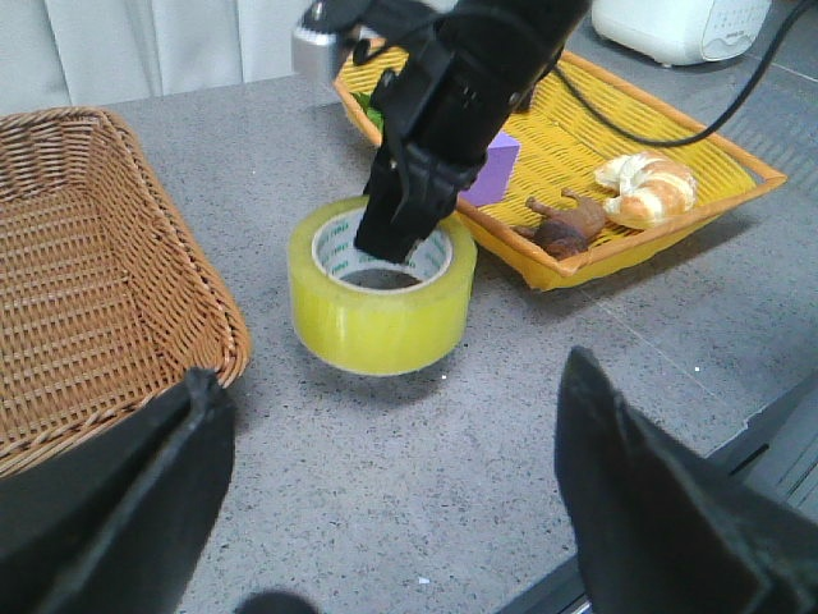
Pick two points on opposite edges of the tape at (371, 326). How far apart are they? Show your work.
True size ≈ 10.2 cm
Edges: (289, 273), (467, 303)
Size in pixels = √((467 − 289)² + (303 − 273)²) = 181 px
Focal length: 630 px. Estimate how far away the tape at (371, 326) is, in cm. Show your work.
Depth = focal length × true size ÷ size in pixels = 630 × 10.2 ÷ 181 = 35.5 cm
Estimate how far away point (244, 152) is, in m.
0.630
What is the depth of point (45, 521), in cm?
6.6
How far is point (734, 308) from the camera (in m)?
0.502
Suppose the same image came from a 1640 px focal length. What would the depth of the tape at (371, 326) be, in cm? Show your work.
Depth = focal length × true size ÷ size in pixels = 1640 × 10.2 ÷ 181 = 92.4 cm
